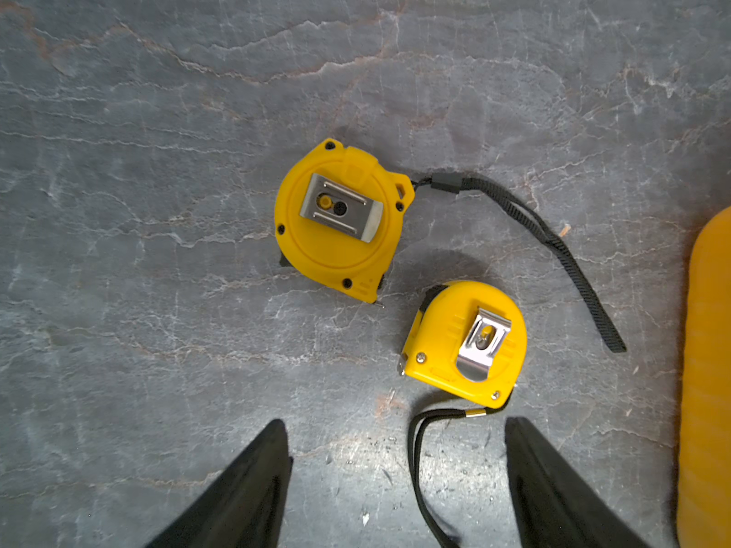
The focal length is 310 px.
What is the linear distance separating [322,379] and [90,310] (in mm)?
116

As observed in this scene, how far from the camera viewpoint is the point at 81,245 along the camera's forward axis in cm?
16.1

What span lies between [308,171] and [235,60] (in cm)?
7.6

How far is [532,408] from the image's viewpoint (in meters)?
0.17

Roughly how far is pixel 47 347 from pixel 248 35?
174 millimetres

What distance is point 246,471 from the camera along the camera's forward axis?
0.08 metres

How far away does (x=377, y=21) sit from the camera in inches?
6.42

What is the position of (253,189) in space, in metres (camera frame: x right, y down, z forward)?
(-0.057, -0.041, 0.164)

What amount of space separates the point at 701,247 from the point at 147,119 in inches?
12.35

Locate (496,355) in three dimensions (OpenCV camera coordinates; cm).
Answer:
(6.6, 3.8, 14.8)

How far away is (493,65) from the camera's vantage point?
16.6 cm

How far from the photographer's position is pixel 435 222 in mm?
168

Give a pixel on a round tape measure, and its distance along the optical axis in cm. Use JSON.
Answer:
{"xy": [339, 218], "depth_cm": 13.7}

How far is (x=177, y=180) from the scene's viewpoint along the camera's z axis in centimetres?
16.2

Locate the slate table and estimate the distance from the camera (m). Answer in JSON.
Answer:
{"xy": [92, 332], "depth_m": 0.163}

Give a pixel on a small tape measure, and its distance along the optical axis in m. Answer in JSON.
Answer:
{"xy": [463, 344], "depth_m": 0.147}

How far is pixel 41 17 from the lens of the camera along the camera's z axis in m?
0.16
